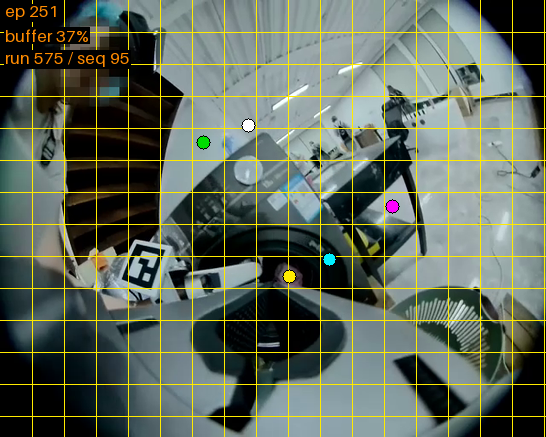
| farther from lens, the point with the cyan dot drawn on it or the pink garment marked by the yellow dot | pink garment marked by the yellow dot |
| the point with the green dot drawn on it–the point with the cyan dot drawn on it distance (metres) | 1.704 |
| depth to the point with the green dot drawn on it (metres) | 1.259 |
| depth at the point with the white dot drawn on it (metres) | 2.956 |
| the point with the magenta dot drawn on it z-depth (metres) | 1.233 |
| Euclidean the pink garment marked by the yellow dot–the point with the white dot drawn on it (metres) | 3.783 |
